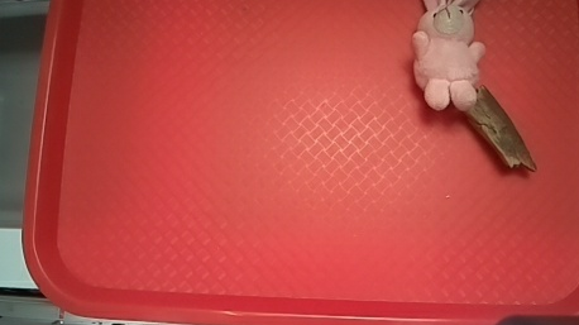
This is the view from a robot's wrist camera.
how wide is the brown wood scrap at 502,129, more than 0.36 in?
yes

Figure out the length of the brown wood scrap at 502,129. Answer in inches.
2.2 in

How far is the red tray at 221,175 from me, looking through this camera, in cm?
29.3 cm

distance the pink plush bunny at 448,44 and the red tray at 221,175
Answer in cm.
17.4 cm

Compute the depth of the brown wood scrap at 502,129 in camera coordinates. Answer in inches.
10.7 in

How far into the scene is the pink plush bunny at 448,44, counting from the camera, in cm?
26.3 cm

